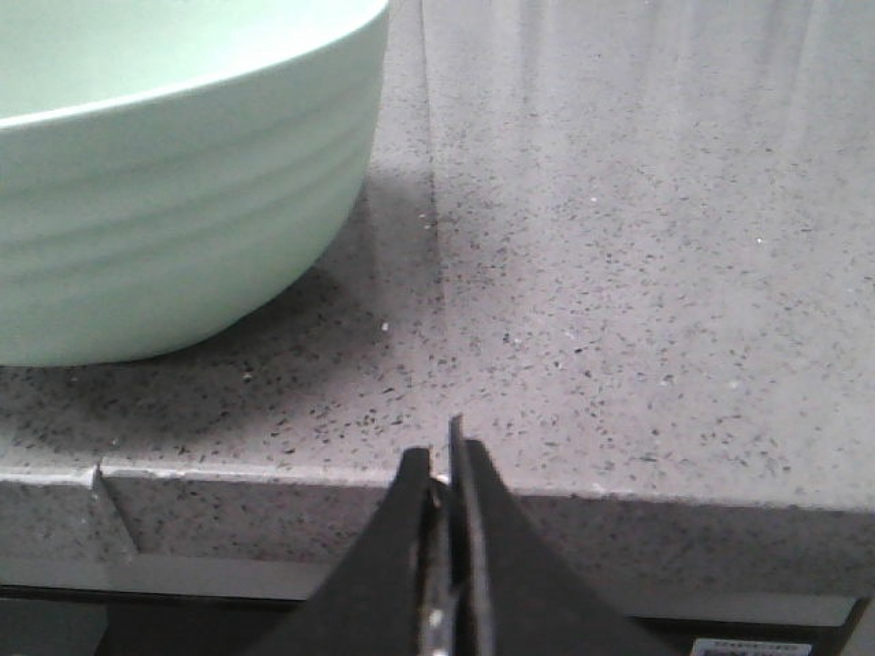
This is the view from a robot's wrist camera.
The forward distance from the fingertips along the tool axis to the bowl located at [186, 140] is 0.050 meters.
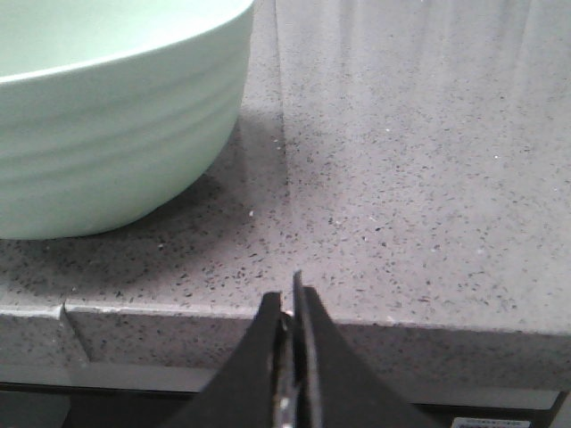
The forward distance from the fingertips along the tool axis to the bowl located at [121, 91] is 0.049 meters.
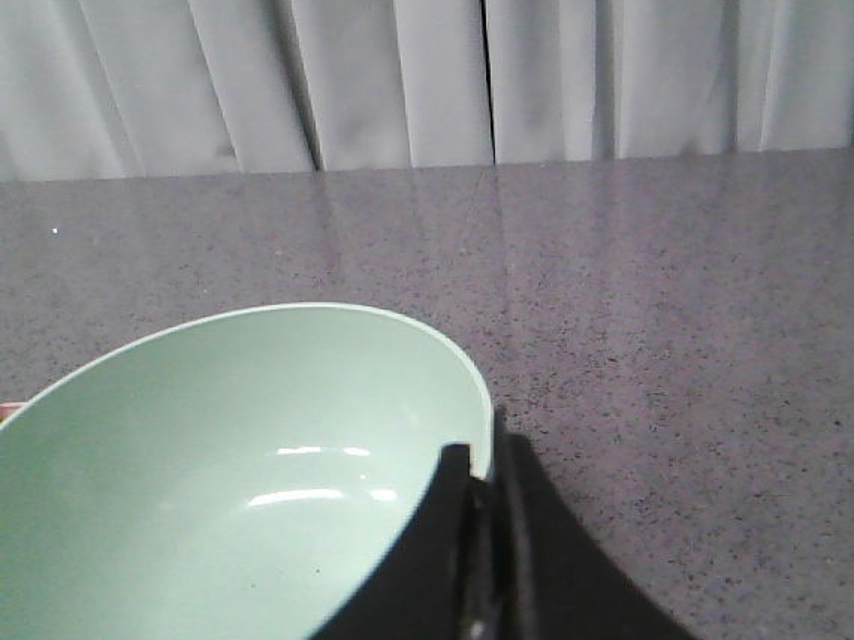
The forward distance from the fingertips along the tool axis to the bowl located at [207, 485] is 0.198 meters.
